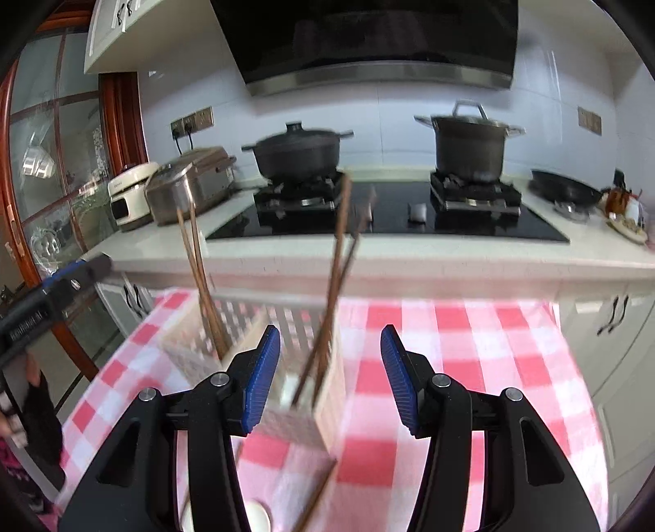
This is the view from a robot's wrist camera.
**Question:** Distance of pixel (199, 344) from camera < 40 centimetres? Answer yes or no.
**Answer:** yes

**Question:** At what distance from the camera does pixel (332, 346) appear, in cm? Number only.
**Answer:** 19.6

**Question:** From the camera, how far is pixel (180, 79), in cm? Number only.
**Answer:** 74.8

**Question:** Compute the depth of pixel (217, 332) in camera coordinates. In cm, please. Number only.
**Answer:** 23.8

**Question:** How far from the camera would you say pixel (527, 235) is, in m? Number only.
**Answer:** 0.381

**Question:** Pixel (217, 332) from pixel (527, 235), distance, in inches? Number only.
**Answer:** 21.2

